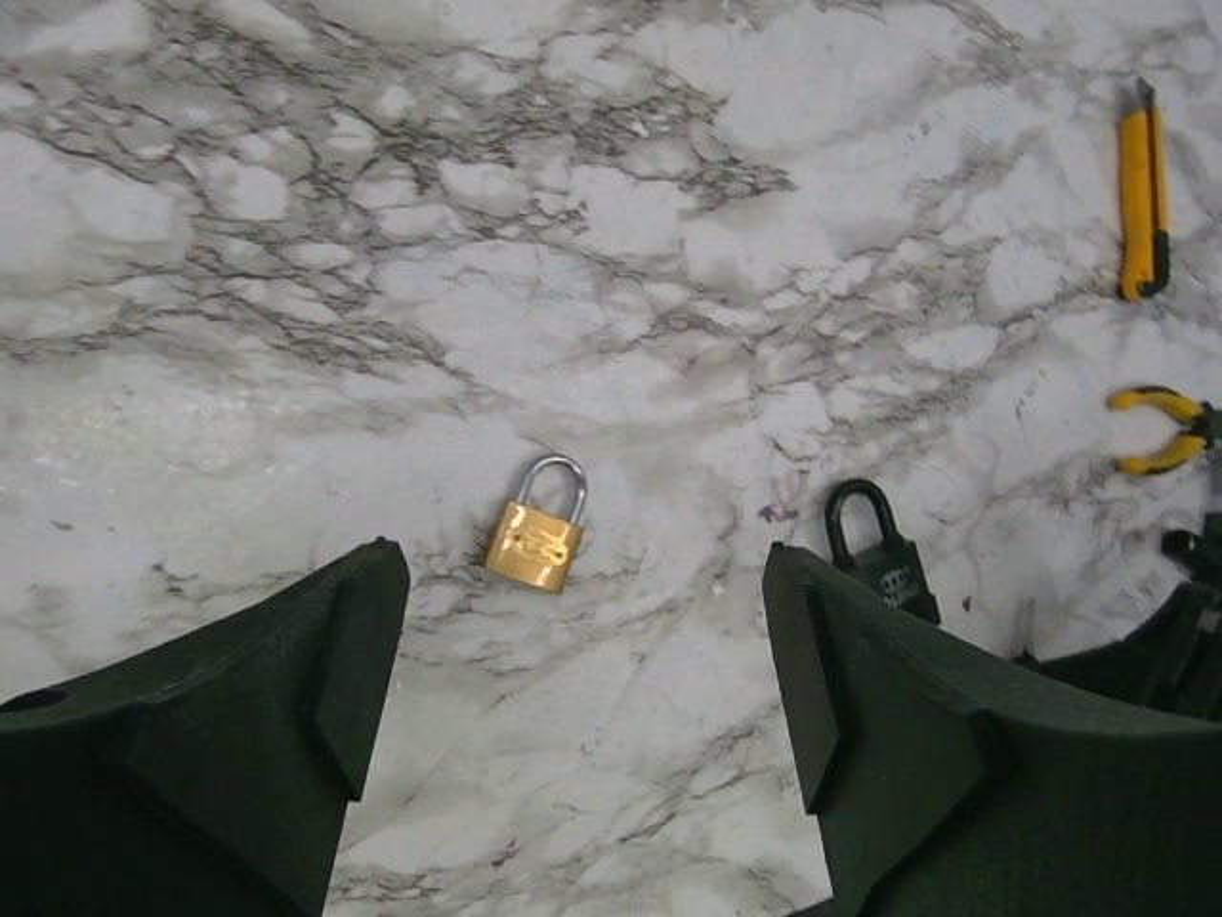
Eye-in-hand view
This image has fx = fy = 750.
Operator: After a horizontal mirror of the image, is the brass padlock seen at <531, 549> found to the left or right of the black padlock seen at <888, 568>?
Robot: right
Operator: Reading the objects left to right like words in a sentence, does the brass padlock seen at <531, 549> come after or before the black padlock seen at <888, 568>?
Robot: before
